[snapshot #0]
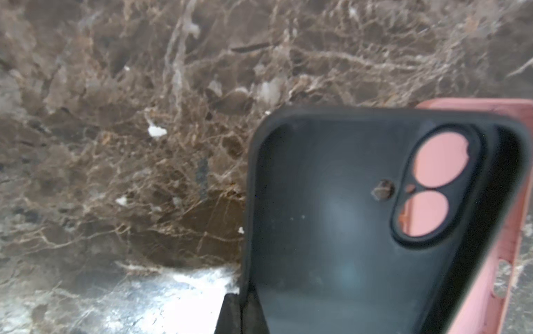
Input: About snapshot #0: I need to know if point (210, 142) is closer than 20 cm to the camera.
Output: Yes
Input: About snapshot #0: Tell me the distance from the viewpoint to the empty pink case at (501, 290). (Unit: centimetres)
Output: 16.9 cm
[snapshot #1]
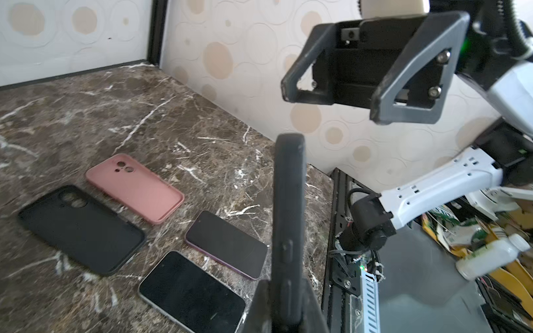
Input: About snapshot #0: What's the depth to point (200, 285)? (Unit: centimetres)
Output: 10.7 cm
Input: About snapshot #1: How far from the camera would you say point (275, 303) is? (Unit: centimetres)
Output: 7.1 cm
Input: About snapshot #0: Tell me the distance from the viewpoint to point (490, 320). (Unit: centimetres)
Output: 16.5 cm
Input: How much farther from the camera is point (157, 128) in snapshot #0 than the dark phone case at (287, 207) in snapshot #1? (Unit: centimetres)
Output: 2.5 cm
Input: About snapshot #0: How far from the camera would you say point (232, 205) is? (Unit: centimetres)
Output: 10.7 cm
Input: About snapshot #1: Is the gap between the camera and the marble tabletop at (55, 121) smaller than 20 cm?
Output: No
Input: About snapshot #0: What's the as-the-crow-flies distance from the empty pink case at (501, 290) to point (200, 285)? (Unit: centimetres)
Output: 19.4 cm
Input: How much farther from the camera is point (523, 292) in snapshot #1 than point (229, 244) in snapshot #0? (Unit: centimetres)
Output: 72.8 cm
